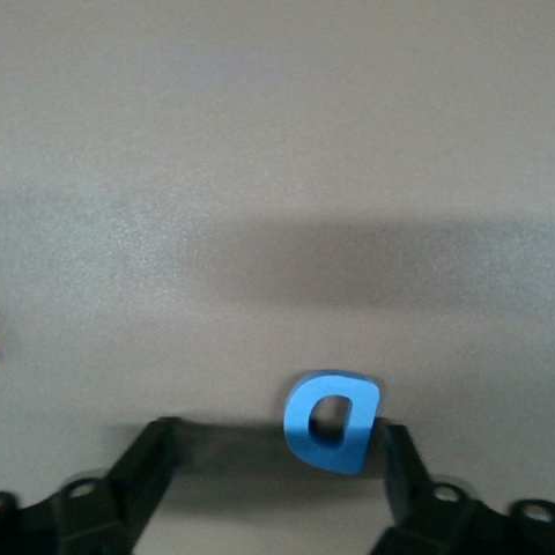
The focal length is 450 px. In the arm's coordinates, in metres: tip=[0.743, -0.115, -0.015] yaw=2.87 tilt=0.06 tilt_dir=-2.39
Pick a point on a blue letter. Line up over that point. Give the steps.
Blue letter: at (343, 456)
Spot straight below the gripper: (277, 451)
Offset right in the image ≈ 0.022 m
Offset up in the image ≈ 0.005 m
Image right, in the arm's axes = (cos(yaw), sin(yaw)) = (cos(2.87), sin(2.87)) = (-0.963, 0.268)
Image up, in the arm's axes = (-sin(yaw), cos(yaw)) = (-0.268, -0.963)
Move = offset right × image right + offset up × image up = 0.022 × (-0.963, 0.268) + 0.005 × (-0.268, -0.963) = (-0.023, 0.001) m
Target = tip + move = (0.743, -0.115) + (-0.023, 0.001) = (0.720, -0.114) m
Length of the move = √((-0.023)² + 0.001²) = 0.023 m
Lined up before the move (within 0.02 m)? 0.023 ≥ 0.02, so no
